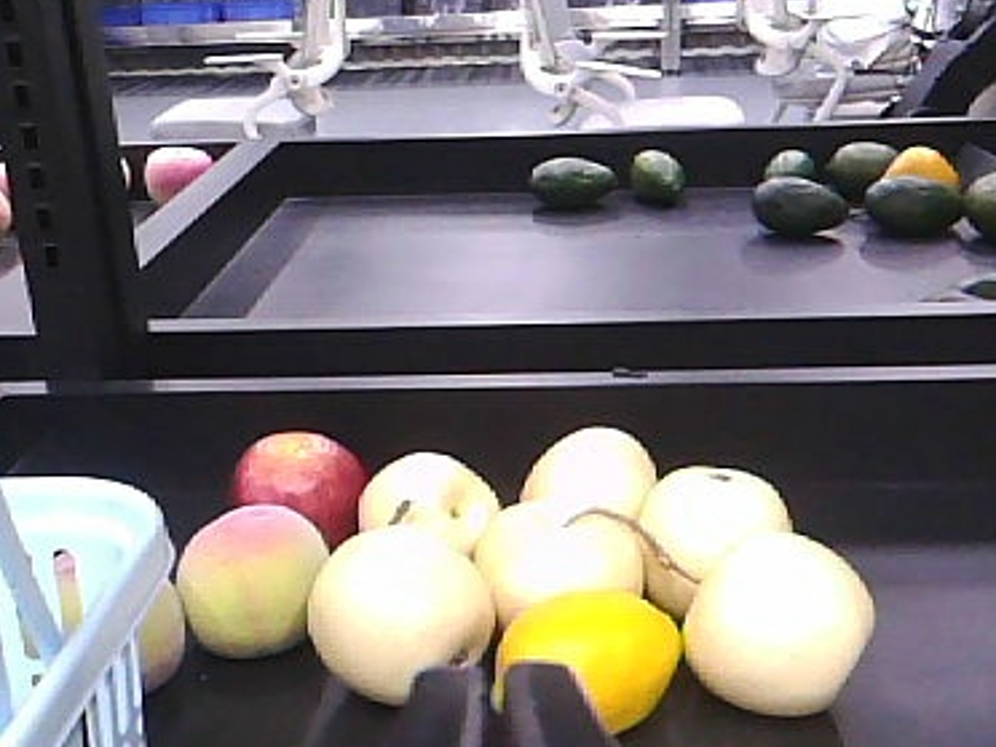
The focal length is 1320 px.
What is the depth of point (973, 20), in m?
2.380
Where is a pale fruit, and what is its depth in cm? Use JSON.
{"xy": [402, 606], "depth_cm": 58.5}
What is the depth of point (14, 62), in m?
0.788
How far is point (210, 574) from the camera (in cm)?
63.9
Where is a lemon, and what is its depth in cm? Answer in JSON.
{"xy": [611, 635], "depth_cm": 56.8}
